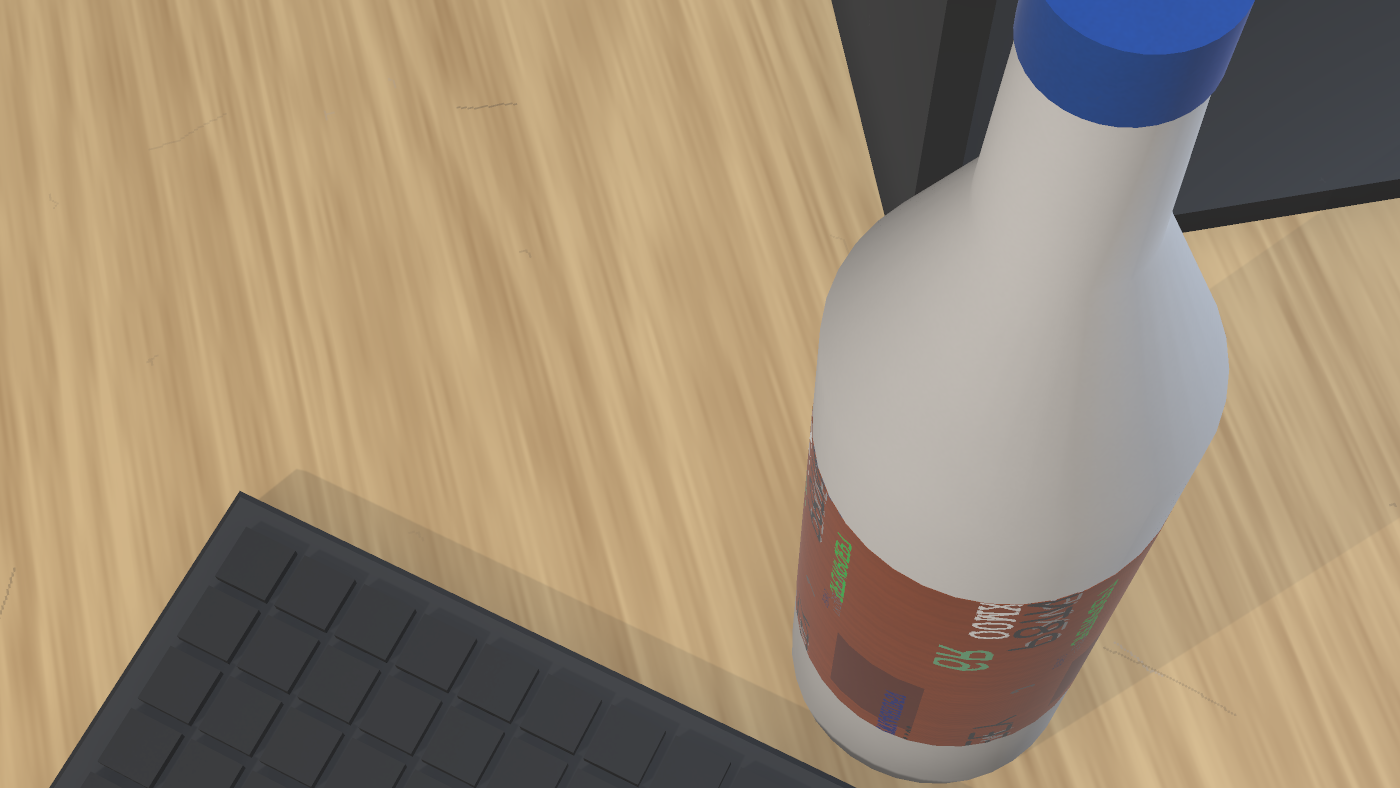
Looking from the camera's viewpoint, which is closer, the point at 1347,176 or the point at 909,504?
the point at 909,504

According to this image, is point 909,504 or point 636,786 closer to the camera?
point 909,504

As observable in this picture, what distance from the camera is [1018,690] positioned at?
427 mm

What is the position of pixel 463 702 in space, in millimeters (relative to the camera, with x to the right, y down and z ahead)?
(-63, 82, 500)

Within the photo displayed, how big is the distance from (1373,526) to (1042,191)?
11.80 inches

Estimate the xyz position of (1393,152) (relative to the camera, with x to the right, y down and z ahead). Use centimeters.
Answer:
(21.0, -7.3, 56.9)

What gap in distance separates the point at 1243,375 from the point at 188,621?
30.9cm

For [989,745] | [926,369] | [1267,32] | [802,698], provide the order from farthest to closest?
1. [1267,32]
2. [802,698]
3. [989,745]
4. [926,369]

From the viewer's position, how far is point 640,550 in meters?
0.533

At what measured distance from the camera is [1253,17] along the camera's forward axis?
1.939ft

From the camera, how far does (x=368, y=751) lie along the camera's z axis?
1.615 feet

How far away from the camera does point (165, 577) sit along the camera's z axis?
0.532 meters

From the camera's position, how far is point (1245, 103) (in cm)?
57.8

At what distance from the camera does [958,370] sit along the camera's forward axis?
0.316 m

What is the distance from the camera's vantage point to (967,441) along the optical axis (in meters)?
0.323

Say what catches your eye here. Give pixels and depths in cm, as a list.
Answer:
- bottle (1012, 397): 31.3 cm

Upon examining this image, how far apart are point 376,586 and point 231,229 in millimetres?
134

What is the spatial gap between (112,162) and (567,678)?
228 mm
